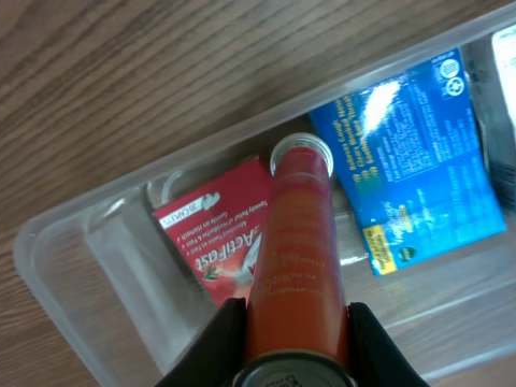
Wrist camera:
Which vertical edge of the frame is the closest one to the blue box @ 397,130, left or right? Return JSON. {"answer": "right"}
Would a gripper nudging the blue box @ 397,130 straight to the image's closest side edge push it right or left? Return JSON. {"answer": "right"}
